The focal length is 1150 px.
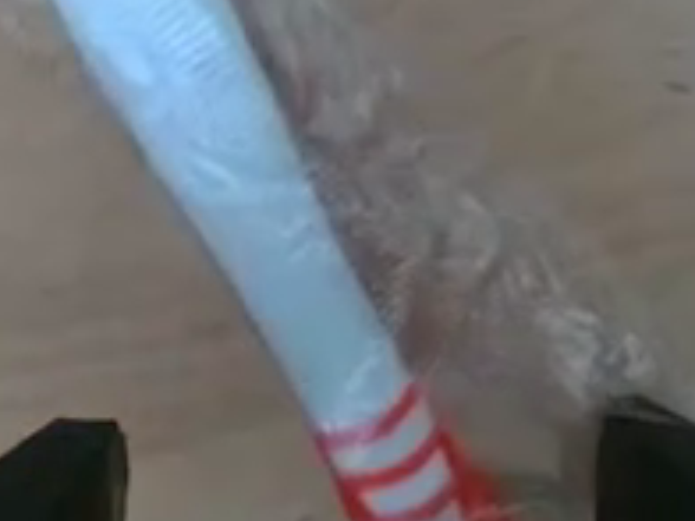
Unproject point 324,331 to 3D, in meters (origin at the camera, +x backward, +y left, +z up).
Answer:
(-0.107, 0.002, -0.007)

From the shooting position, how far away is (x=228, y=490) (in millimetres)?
115

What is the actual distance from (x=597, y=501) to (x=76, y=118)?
61mm

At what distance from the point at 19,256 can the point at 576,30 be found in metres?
0.057

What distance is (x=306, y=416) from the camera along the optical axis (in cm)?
11.0

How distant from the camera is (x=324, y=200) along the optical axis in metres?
0.107

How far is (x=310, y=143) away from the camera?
0.106 metres

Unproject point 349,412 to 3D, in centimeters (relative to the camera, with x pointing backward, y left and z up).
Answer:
(-10.8, 0.0, -1.4)

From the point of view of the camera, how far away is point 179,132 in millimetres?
104

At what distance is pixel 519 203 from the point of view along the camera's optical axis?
105 mm

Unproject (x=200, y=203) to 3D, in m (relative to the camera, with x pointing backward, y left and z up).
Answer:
(-0.106, 0.014, 0.005)

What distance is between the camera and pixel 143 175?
0.359 ft

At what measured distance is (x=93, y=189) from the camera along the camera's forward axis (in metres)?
0.110

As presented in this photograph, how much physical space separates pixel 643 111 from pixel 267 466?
0.049 m

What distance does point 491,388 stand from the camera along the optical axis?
0.358ft

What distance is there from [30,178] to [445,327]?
43 millimetres

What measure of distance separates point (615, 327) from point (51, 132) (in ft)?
0.184

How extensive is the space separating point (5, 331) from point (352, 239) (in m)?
0.037
